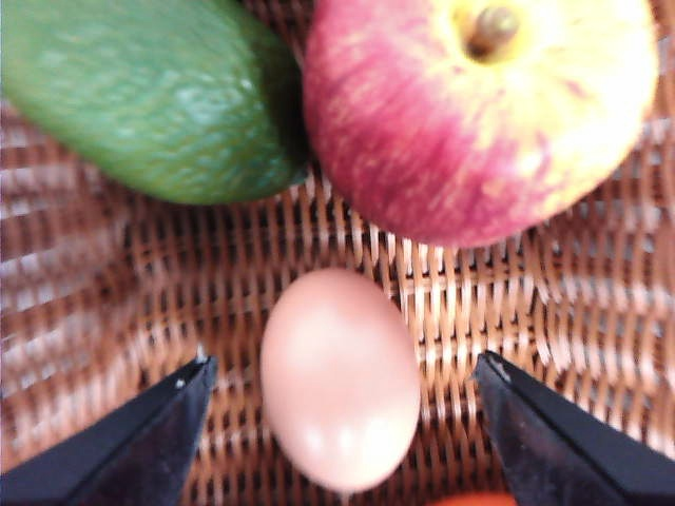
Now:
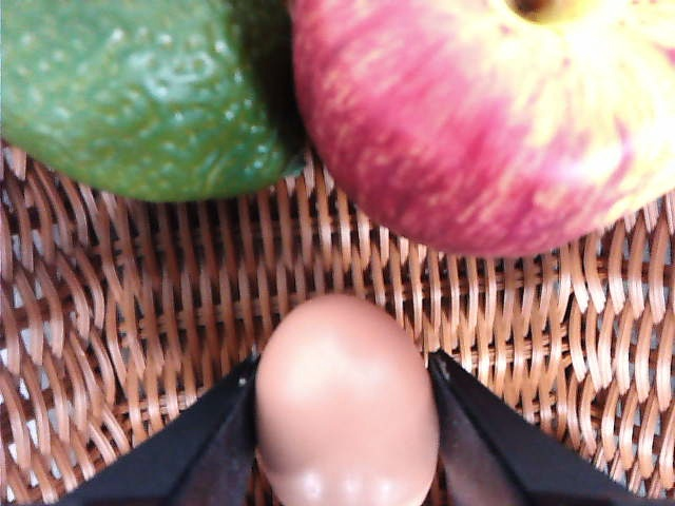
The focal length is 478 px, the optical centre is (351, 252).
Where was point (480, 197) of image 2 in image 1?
[443, 188]
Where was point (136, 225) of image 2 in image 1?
[163, 229]
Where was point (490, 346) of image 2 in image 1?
[468, 335]
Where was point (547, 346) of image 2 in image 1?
[516, 334]
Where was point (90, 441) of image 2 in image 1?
hidden
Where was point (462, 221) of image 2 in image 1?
[432, 209]
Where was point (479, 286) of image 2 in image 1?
[456, 282]
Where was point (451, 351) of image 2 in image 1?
[434, 341]
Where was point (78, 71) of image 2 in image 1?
[141, 101]
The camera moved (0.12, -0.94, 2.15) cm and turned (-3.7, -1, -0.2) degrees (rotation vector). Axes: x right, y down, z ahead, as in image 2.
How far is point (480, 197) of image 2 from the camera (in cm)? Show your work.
In image 1: (443, 188)
Lens distortion: small
Corrected for the turn = (443, 188) rotated by (3.7, 1, 0.2) degrees = (453, 156)
Parallax in y = 156 − 197 = -41 px
Pixels from centre = 156 − 252 = -96 px
Depth = (focal length × move down − pixels from centre × move ahead) / parallax = (478 × (-0.94) − (-96) × 2.15) / (-41) = (-449.32 − (-206.4)) / (-41) = -242.92 / (-41) = 5.9 cm
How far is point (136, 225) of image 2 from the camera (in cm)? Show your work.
In image 1: (163, 229)
Lens distortion: small
Corrected for the turn = (163, 229) rotated by (3.7, 1, 0.2) degrees = (172, 198)
Parallax in x = 172 − 136 = 36 px
Pixels from centre = 172 − 351 = -179 px
Depth = (focal length × move right − pixels from centre × move ahead) / parallax = (478 × 0.12 − (-179) × 2.15) / 36 = (57.36 − (-384.85)) / 36 = 442.21 / 36 = 12.3 cm
